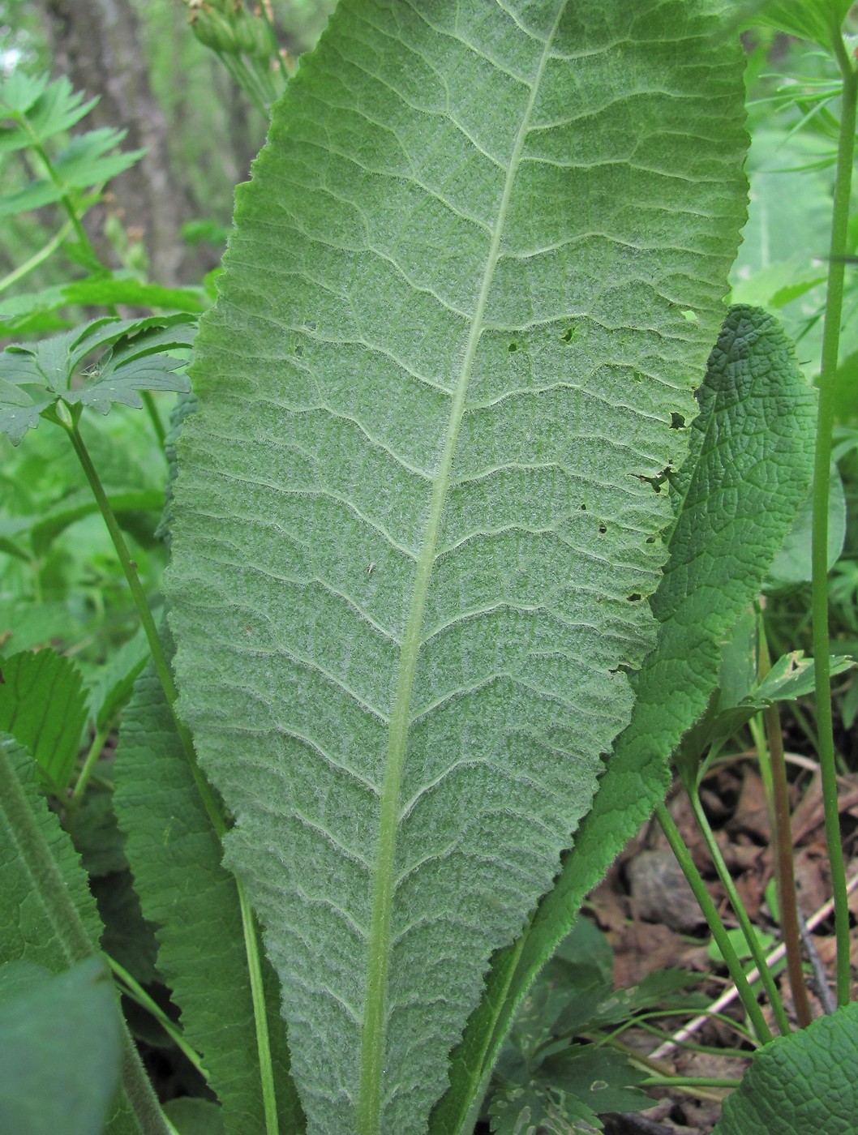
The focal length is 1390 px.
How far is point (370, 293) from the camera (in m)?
0.199
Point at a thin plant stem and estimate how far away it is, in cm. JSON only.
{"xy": [784, 845], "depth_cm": 21.6}
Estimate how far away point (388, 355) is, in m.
0.199
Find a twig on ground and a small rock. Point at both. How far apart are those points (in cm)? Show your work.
Twig on ground: at (816, 968), depth ≈ 22.2 cm
Small rock: at (662, 893), depth ≈ 26.3 cm
Gap across the image ≈ 1.8 cm
Depth gap = 26.3 − 22.2 = 4.1 cm
Straight-line distance = √(gap across the image² + depth gap²) = √(1.8² + 4.1²) = 4.5 cm
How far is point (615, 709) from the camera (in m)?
0.196
